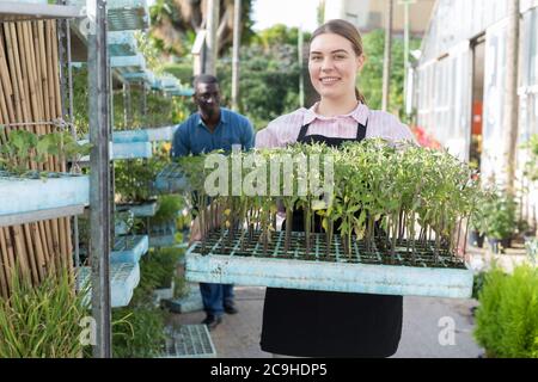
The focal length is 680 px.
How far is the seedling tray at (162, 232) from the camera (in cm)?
500.0
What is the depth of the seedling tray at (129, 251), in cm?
314.1
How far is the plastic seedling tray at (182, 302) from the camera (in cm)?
540.2
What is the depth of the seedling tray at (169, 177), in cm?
419.1
